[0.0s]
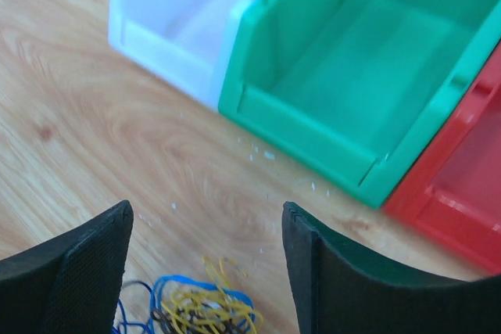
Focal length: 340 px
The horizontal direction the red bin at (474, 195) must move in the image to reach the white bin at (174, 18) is left.
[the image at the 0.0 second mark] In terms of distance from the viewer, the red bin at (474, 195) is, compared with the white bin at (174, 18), closer.
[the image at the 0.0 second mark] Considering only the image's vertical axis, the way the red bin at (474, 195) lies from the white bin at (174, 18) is down.
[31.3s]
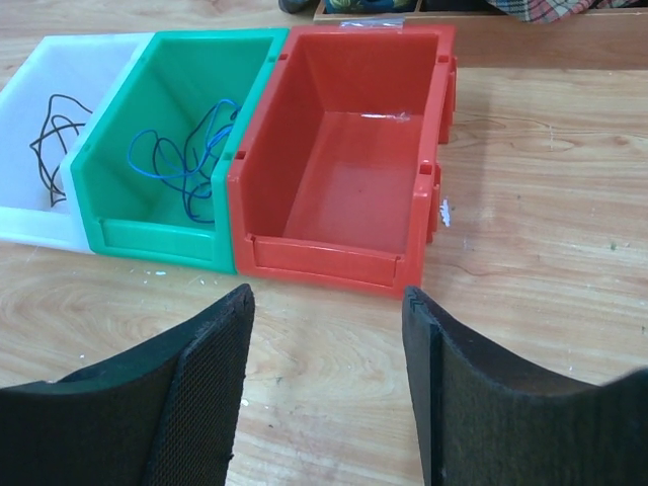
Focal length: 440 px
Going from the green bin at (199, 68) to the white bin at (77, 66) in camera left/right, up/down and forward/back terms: 126 millimeters to the left, 17 millimeters up and 35 millimeters forward.
